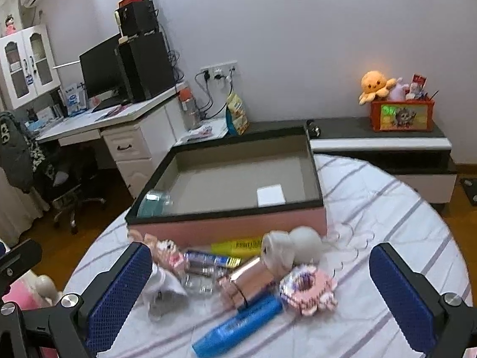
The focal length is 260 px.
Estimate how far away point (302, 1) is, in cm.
113.4
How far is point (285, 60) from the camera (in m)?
1.342
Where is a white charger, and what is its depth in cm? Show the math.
Position in the image: (271, 195)
Edge pixels: (257, 197), (283, 193)
Size in the image = √((283 - 257)² + (197 - 193)²) = 26 px
Actual size ≈ 3.8 cm
Distance from the camera = focal length · actual size / size in the image = 260 · 3.8 / 26 = 38.0 cm
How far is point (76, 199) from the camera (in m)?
1.750
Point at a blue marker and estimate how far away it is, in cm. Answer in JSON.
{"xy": [239, 323], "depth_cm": 22.5}
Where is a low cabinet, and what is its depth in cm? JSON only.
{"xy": [382, 140], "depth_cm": 111.7}
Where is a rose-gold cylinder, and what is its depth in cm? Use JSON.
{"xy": [247, 279], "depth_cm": 24.6}
